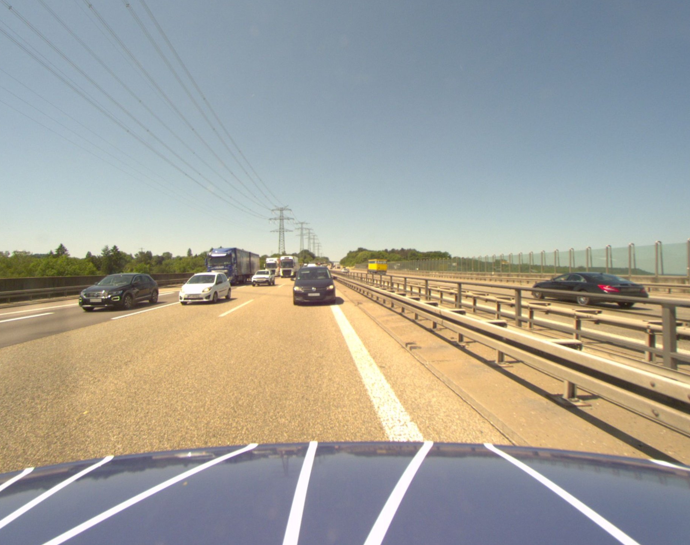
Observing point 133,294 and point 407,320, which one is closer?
point 407,320

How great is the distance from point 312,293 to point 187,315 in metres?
4.77

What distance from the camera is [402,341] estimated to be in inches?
287

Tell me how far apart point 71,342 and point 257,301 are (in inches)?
374

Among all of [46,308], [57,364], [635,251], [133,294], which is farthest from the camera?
[635,251]

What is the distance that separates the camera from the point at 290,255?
202 feet

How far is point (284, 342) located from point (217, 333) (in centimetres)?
236

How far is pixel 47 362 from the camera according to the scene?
600cm

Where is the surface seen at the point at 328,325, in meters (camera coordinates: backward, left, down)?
(-9.65, 0.55, 1.50)

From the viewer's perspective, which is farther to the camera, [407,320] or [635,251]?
[635,251]

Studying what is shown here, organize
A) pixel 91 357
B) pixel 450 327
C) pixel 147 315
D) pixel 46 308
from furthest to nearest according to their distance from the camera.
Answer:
pixel 46 308 → pixel 147 315 → pixel 91 357 → pixel 450 327

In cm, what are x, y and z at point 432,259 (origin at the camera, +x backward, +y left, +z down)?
(-7350, -1768, -276)

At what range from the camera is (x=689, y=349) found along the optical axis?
4719 millimetres

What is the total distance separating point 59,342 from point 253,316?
5533 millimetres

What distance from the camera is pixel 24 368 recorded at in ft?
18.5

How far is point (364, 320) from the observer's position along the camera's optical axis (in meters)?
10.4

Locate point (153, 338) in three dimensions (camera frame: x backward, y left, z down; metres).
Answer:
(-8.19, 4.90, 1.66)

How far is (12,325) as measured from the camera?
34.1ft

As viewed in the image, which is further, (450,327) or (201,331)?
(201,331)

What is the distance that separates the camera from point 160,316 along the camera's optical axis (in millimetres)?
12124

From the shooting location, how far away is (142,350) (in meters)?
7.00

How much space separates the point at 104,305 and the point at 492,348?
14.1 meters

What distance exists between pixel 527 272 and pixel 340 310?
34.7 metres
